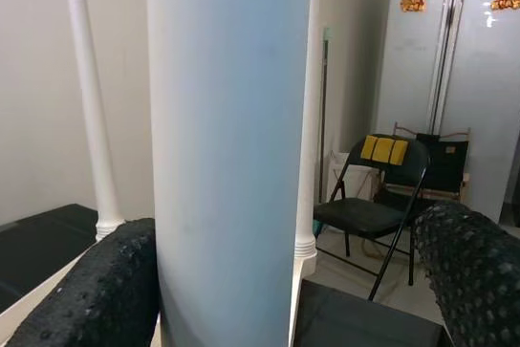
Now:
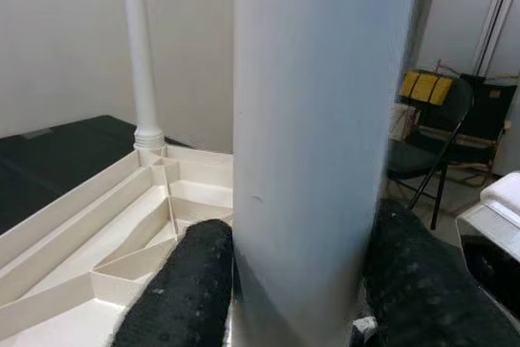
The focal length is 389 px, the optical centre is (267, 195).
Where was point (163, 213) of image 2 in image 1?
hidden
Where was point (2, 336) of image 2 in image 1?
out of view
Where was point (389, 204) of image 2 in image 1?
on the gripper
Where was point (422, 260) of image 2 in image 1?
on the gripper
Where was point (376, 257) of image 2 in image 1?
on the gripper
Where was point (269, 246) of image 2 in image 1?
moved
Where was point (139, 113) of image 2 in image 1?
[102, 204]
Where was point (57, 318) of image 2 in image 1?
out of view
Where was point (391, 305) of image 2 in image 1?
on the gripper
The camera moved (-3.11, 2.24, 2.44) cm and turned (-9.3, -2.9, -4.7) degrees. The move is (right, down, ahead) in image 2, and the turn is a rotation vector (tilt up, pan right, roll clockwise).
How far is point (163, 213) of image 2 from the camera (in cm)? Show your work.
Same point in image 1: hidden, so can't triangulate
Estimated depth ~ 53.6 cm
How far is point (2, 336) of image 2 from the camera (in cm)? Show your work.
Same point in image 1: out of view, so can't triangulate
Estimated depth ~ 34.1 cm
